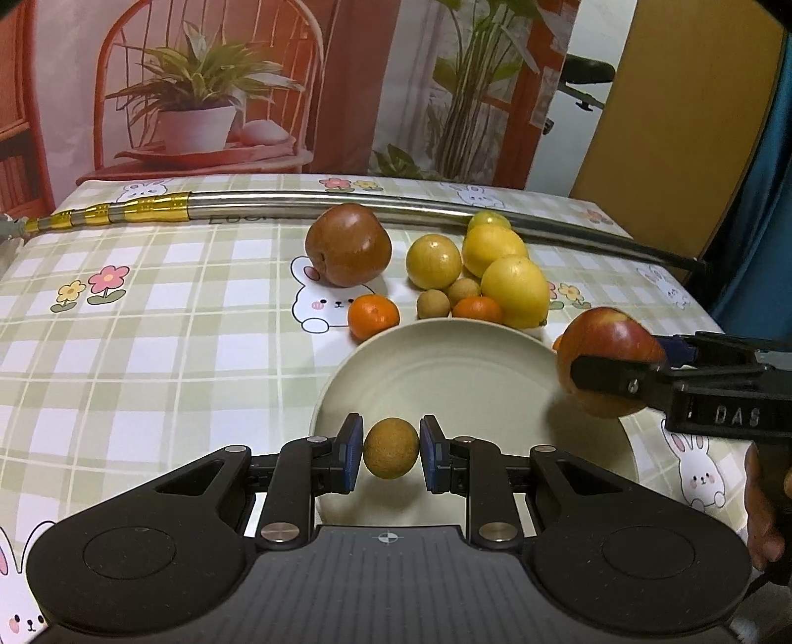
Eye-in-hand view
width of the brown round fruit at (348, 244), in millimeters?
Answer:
The true width of the brown round fruit at (348, 244) is 62 mm.
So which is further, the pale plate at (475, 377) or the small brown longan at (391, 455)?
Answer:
Measured from the camera, the farther of the pale plate at (475, 377) and the small brown longan at (391, 455) is the pale plate.
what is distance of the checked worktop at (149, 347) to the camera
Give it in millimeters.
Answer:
Seen from the camera, the checked worktop at (149, 347) lies at a depth of 219 mm.
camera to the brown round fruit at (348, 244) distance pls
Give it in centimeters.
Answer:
From the lens, the brown round fruit at (348, 244) is about 26.5 cm away.
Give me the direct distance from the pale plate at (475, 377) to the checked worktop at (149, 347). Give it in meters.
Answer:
A straight line from the pale plate at (475, 377) to the checked worktop at (149, 347) would be 0.227 m long.
